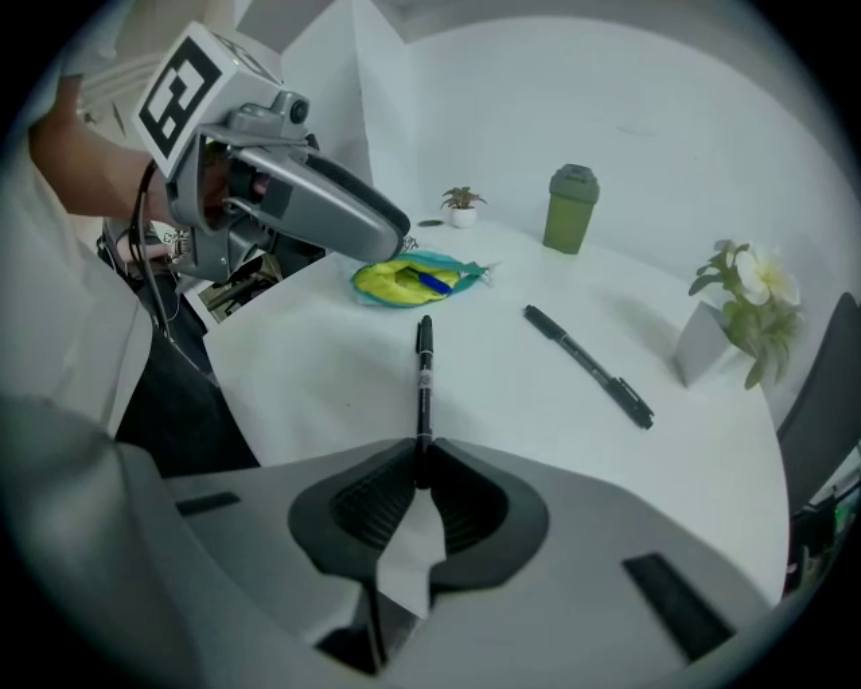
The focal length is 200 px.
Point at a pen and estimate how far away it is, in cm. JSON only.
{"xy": [616, 388], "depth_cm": 12.4}
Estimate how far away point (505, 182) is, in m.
0.454
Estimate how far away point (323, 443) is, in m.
0.119
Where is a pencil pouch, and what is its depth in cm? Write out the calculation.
Position in the image: (420, 279)
Opposite edges: (412, 250), (427, 303)
Span in the image = √((427 - 412)² + (303 - 250)²) = 55 px
Physical span ≈ 6.0 cm
Distance from the camera = focal length × physical span / span in the image = 200 × 6.0 / 55 = 21.8 cm
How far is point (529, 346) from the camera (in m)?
0.171
